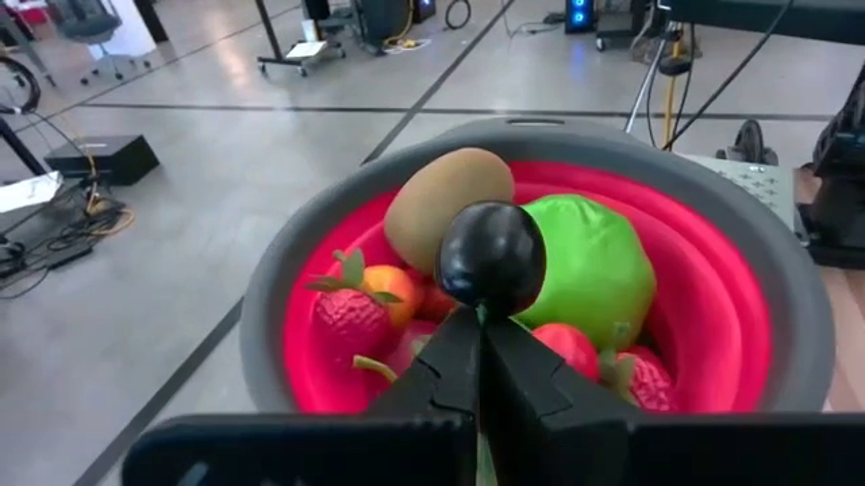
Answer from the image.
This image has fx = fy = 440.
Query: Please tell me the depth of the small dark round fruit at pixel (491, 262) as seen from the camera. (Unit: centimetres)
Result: Its depth is about 9.3 cm.
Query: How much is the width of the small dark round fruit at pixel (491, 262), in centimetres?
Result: 2.4 cm wide.
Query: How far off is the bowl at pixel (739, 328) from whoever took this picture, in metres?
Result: 0.155 m.
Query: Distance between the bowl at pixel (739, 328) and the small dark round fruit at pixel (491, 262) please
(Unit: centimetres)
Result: The distance is about 11.8 cm.
